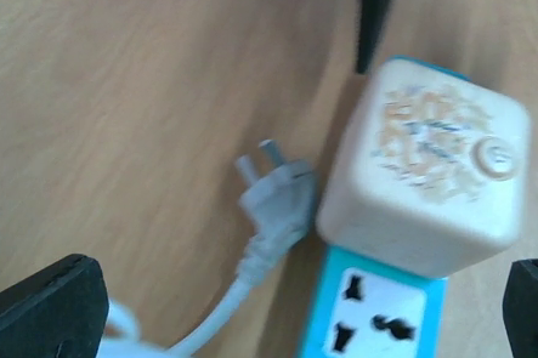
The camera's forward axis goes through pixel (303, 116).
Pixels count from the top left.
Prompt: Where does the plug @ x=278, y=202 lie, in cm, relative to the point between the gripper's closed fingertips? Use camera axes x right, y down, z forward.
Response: (-1.1, 0.2, 10.6)

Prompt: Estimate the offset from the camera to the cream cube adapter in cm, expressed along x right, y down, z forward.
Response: (3.6, 2.4, 14.3)

